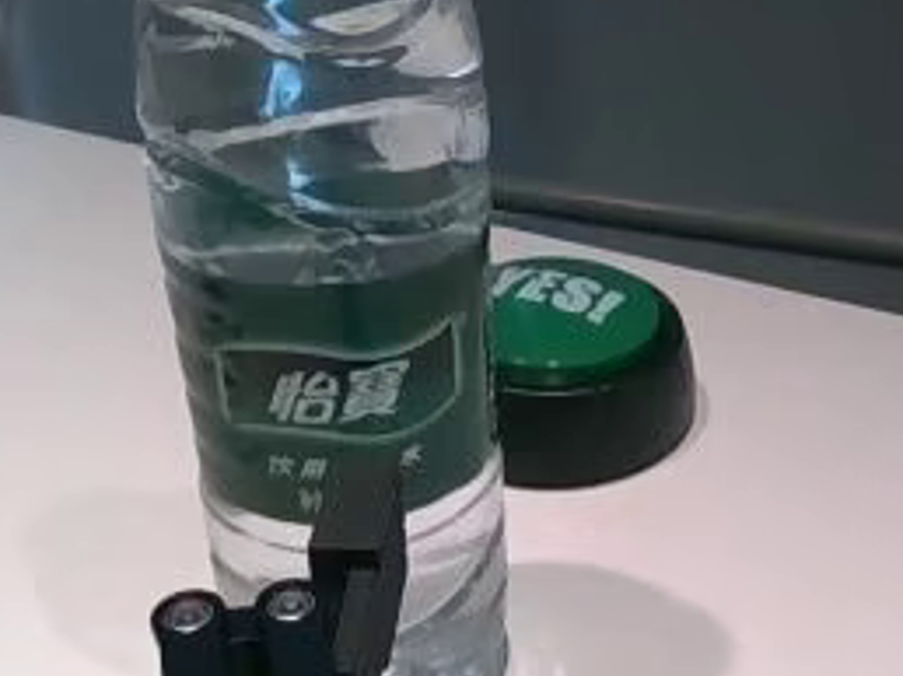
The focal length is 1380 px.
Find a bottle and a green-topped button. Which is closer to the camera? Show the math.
Bottle: at (309, 99), depth ~ 22.2 cm
Green-topped button: at (589, 348), depth ~ 38.6 cm
Depths: 22.2 < 38.6
Closer to the camera: bottle
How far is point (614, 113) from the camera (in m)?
1.03
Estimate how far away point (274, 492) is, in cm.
25.8
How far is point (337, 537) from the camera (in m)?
0.16
